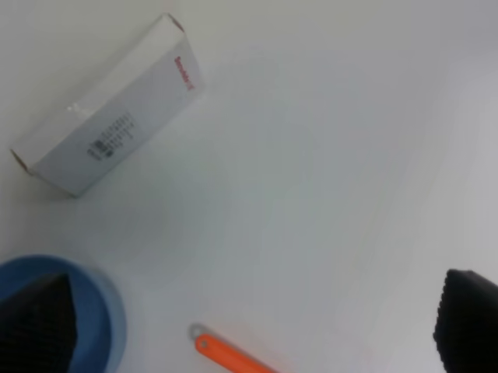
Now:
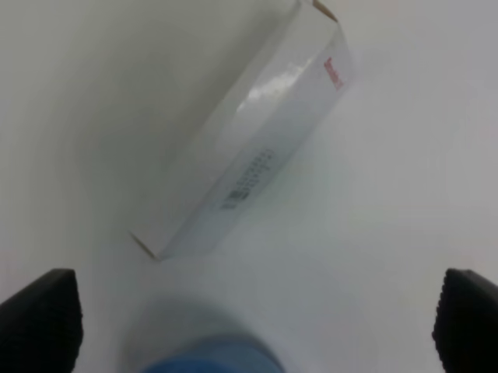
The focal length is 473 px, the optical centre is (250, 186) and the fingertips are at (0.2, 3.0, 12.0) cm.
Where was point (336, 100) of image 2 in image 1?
[188, 100]
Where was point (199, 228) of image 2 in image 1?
[69, 162]
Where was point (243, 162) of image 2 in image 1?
[107, 116]
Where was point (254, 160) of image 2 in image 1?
[118, 120]
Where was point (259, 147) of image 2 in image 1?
[122, 109]
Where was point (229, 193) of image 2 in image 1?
[94, 140]
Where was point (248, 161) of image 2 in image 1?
[112, 117]
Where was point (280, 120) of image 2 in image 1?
[139, 91]
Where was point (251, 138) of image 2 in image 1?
[117, 96]
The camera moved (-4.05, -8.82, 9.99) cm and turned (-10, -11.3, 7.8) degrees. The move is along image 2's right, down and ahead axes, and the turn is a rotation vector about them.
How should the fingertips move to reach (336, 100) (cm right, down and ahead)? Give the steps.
In image 1: (188, 100)
Lens distortion: small
Without the rotation = (188, 100) rotated by (10, 11.3, -7.8) degrees = (264, 16)
Disparity in y = 16 − 100 = -84 px
Pixels from centre = 16 − 186 = -170 px
Depth = (focal length × move down − pixels from centre × move ahead) / disparity = (473 × (-8.82) − (-170) × 9.99) / (-84) = (-4171.86 − (-1698.3)) / (-84) = -2473.56 / (-84) = 29.4 cm
Right of the camera = (x − centre x) × depth / focal length = (336 − 250) × 29.4 / 473 = 5.3 cm
Down from the camera = (y − centre y) × depth / focal length = (100 − 186) × 29.4 / 473 = -5.3 cm
Offset = (right, down, depth) − fingertips = (5.3, -5.3, 29.4) − (0.2, 3.0, 12.0) = (5.1, -8.3, 17.4) cm
Is that point where the fingertips would close? no
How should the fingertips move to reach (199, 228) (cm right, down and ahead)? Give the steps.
In image 1: (69, 162)
Lens distortion: small
Without the rotation = (69, 162) rotated by (10, 11.3, -7.8) degrees = (160, 99)
Disparity in y = 99 − 228 = -129 px
Pixels from centre = 99 − 186 = -87 px
Depth = (focal length × move down − pixels from centre × move ahead) / disparity = (473 × (-8.82) − (-87) × 9.99) / (-129) = (-4171.86 − (-869.13)) / (-129) = -3302.73 / (-129) = 25.6 cm
Right of the camera = (x − centre x) × depth / focal length = (199 − 250) × 25.6 / 473 = -2.8 cm
Down from the camera = (y − centre y) × depth / focal length = (228 − 186) × 25.6 / 473 = 2.3 cm
Offset = (right, down, depth) − fingertips = (-2.8, 2.3, 25.6) − (0.2, 3.0, 12.0) = (-3.0, -0.7, 13.6) cm
Is that point where the fingertips would close? no
